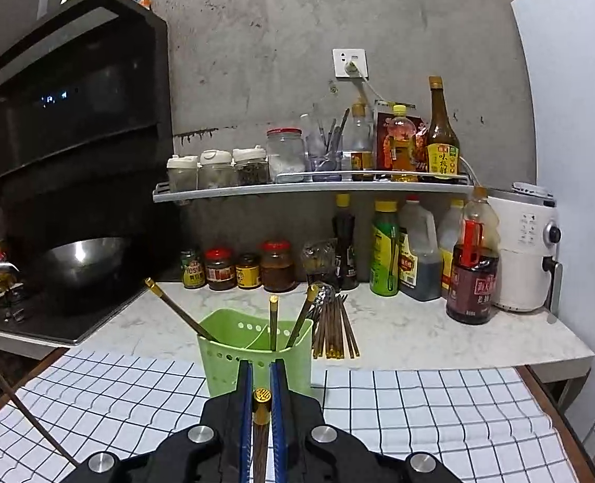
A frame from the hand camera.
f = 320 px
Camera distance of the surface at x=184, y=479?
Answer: About 5.2 centimetres from the camera.
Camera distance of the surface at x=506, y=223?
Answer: About 62.9 centimetres from the camera.
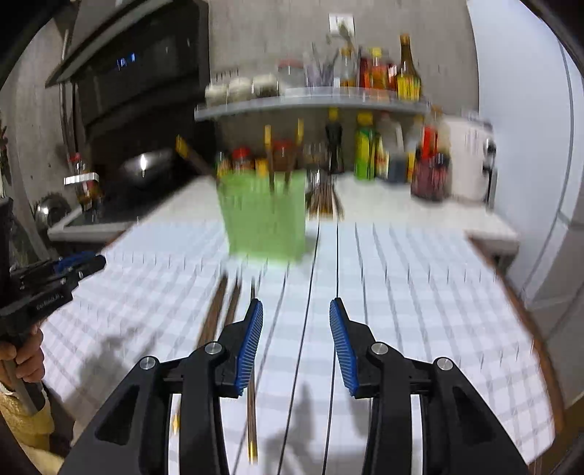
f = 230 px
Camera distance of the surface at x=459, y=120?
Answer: About 46.2 centimetres from the camera.
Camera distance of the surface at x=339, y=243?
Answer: About 42.7 centimetres from the camera.
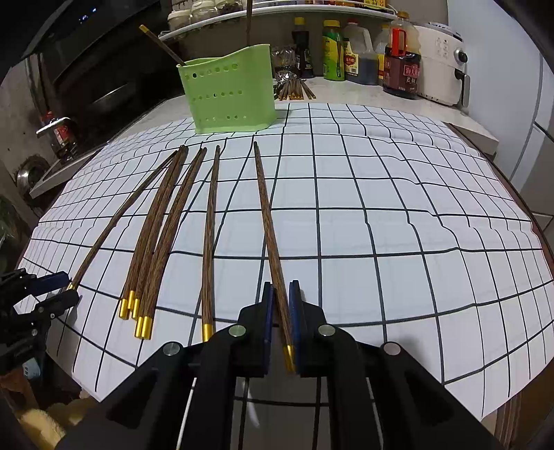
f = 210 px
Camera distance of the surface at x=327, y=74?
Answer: About 56.8 centimetres from the camera.
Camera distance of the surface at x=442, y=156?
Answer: About 22.3 centimetres from the camera.
